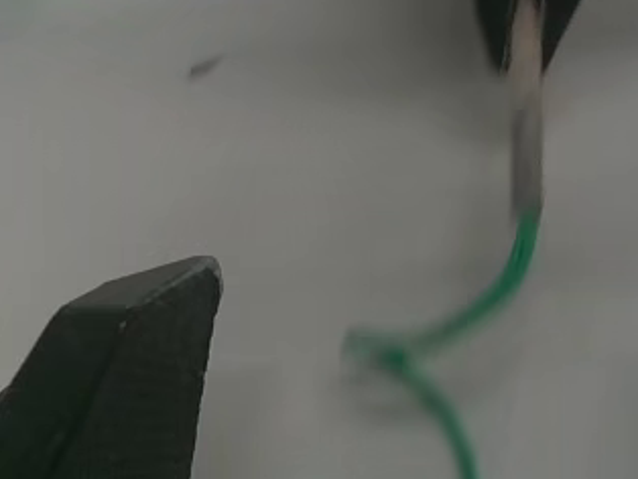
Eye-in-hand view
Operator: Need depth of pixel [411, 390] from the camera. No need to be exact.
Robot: Somewhere near 13 cm.
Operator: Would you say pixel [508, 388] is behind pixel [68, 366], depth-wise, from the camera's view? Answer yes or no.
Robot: Yes
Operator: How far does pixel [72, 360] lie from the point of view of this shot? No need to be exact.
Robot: The camera is 7 cm from pixel [72, 360].
